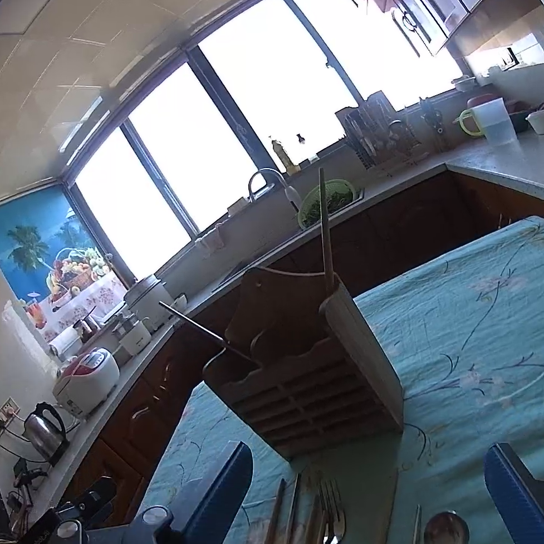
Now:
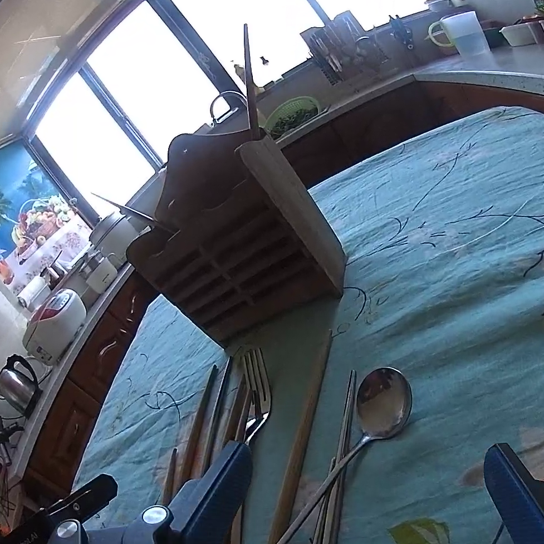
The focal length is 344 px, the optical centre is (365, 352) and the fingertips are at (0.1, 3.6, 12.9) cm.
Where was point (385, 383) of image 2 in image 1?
[448, 523]
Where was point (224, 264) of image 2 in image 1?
[300, 400]
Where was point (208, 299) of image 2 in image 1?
[281, 425]
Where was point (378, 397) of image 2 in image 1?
[442, 534]
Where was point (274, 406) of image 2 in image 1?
[348, 528]
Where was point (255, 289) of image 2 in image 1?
[326, 422]
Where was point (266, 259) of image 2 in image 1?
[340, 402]
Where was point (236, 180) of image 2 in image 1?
[318, 335]
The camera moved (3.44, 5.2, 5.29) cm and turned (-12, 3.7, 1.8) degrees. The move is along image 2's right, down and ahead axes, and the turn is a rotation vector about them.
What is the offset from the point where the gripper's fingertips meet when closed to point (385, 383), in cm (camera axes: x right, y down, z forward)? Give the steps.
Same point in image 1: (448, 523)
Lens distortion: too large to triangulate
Depth by eye ≈ 17.2 cm
Right of the camera = (x - centre x) × depth / focal length = (385 - 365) × 17.2 / 344 = 1.0 cm
Down from the camera = (y - centre y) × depth / focal length = (383 - 352) × 17.2 / 344 = 1.5 cm
Offset = (right, down, depth) - fingertips = (1.0, 1.5, 17.2) - (0.1, 3.6, 12.9) = (0.9, -2.1, 4.3) cm
Between the fingers? no
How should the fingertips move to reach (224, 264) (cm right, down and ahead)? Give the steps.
Same point in image 1: (300, 400)
Lens distortion: too large to triangulate
Depth by eye ≈ 24.7 cm
Right of the camera ≈ -11.1 cm
Down from the camera ≈ -6.9 cm
Offset = (right, down, depth) - fingertips = (-11.1, -6.9, 24.7) - (0.1, 3.6, 12.9) = (-11.2, -10.5, 11.8) cm
Between the fingers? no
